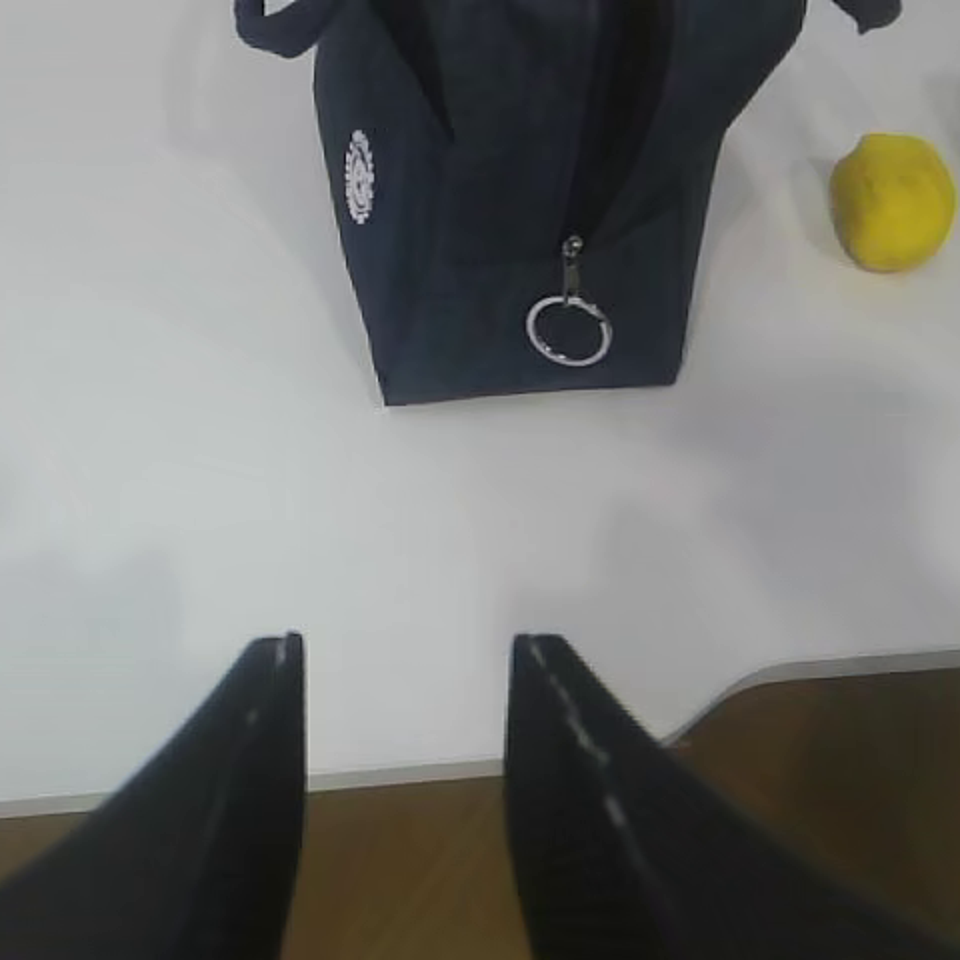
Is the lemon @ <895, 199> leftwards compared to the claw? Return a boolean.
false
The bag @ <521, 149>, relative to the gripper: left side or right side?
right
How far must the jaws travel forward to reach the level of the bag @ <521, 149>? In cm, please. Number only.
22.3
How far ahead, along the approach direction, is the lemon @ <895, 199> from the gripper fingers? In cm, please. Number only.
34.2
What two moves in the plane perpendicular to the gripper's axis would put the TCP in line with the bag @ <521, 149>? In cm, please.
right by 3.7 / up by 5.2
